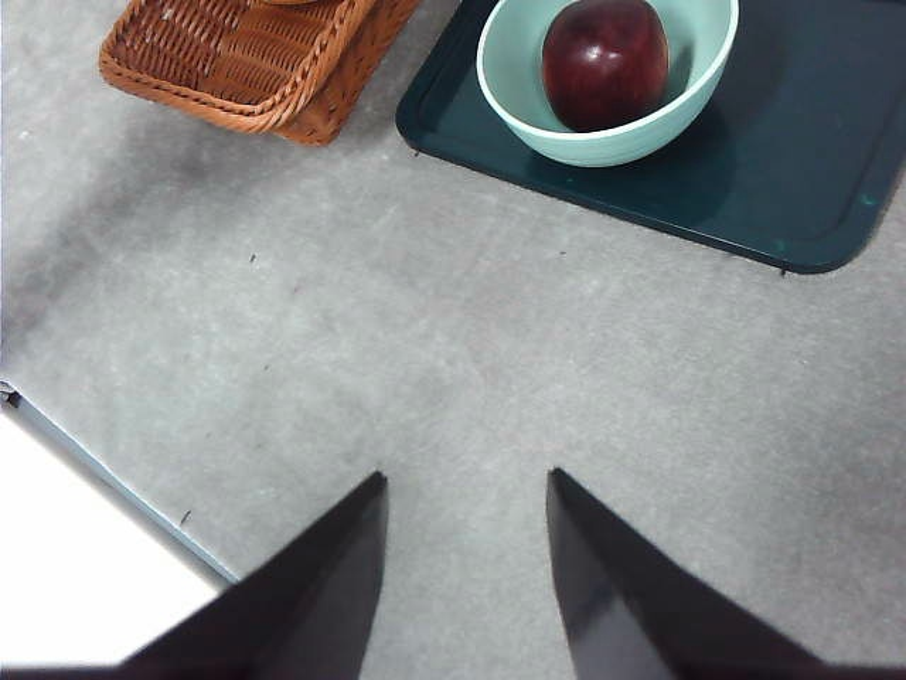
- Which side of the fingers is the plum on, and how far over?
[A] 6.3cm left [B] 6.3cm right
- B
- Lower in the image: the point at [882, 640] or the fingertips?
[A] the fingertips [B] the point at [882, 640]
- B
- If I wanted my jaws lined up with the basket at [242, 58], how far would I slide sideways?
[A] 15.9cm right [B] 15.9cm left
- B
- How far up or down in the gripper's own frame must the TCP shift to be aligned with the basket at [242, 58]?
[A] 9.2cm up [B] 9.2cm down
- A
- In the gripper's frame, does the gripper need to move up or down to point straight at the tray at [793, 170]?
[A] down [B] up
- B
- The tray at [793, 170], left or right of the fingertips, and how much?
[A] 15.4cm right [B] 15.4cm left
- A
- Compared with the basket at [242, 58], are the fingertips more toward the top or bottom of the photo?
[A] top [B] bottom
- B
